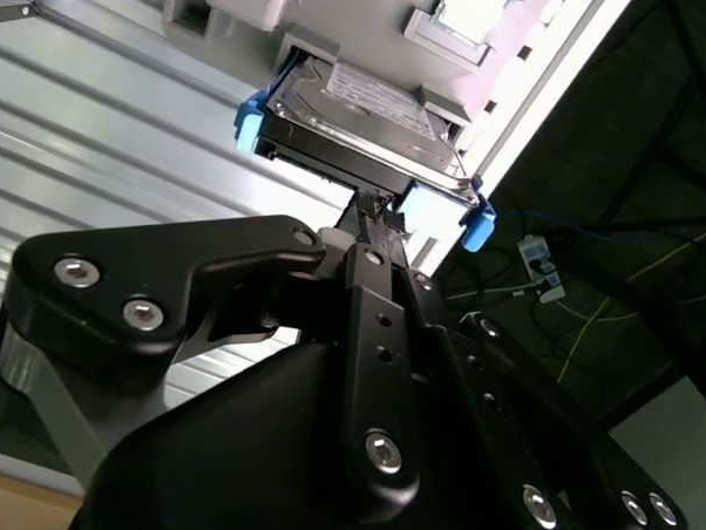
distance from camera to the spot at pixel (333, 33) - 30 cm
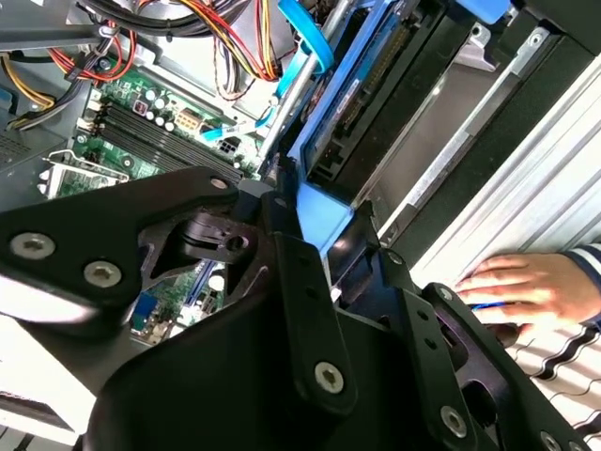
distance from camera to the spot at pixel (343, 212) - 14 cm
